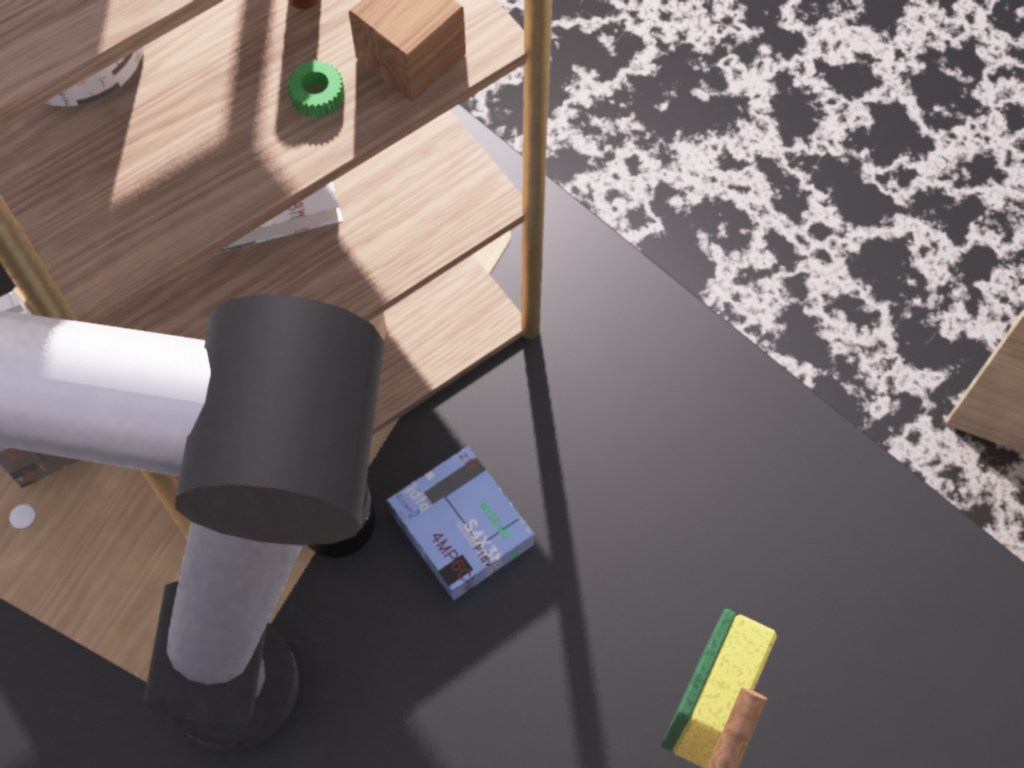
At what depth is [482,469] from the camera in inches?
45.58

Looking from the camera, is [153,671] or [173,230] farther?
[153,671]

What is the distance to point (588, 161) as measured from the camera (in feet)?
7.389

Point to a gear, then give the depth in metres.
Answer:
[313, 77], 0.861 metres

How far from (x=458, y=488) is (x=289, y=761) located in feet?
0.778

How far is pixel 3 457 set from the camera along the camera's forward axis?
1.124m

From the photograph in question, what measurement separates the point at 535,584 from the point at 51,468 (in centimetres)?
39.0

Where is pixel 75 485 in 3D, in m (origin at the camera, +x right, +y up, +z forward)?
(-0.344, -0.080, 1.181)

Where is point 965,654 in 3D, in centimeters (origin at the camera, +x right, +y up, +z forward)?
(34.2, -20.4, 112.9)

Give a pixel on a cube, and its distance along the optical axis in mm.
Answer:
(408, 40), 825 mm

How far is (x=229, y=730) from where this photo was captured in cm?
107.1

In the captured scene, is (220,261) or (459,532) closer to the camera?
(220,261)

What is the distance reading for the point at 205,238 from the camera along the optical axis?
32.58 inches

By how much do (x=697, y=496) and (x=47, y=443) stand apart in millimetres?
662

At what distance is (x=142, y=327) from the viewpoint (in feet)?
3.330

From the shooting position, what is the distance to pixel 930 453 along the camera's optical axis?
2.066m

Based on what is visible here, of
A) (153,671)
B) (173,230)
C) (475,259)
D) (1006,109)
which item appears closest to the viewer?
(173,230)

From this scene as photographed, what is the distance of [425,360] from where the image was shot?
3.978ft

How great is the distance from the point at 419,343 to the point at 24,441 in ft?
2.028
